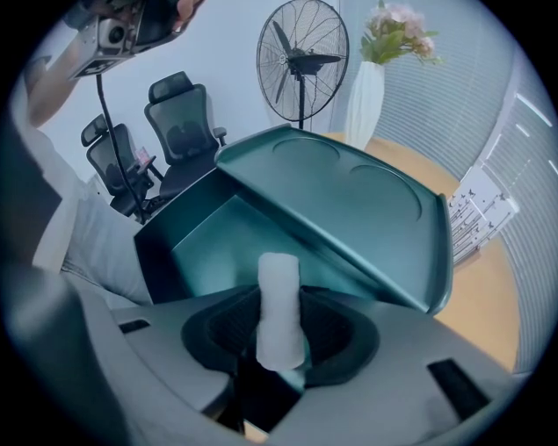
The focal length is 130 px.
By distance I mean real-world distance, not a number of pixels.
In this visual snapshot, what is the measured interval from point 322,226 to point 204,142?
1.406m

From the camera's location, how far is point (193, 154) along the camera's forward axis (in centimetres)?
106.7

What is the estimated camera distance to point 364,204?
0.100 m

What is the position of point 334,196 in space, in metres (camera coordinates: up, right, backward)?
(0.023, 0.047, -0.106)

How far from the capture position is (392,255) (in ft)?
0.243

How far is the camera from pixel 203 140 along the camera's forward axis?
3.302ft

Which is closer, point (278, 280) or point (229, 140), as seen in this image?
point (278, 280)

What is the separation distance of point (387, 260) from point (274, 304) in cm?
8.8

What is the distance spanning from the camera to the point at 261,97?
3.060 ft

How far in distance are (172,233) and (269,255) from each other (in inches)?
5.10

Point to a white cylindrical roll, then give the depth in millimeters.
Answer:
(279, 305), 95 millimeters

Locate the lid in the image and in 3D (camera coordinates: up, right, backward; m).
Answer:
[349,205], at (0.014, 0.057, -0.100)

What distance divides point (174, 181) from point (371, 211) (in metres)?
1.198

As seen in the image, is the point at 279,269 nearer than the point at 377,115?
Yes

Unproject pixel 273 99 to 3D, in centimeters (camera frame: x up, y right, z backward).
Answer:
(94.8, -3.8, -79.2)

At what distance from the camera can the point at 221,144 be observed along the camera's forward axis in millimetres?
865

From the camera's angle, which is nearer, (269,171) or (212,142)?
(269,171)

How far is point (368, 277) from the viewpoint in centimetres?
7.5

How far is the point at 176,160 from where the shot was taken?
1015mm
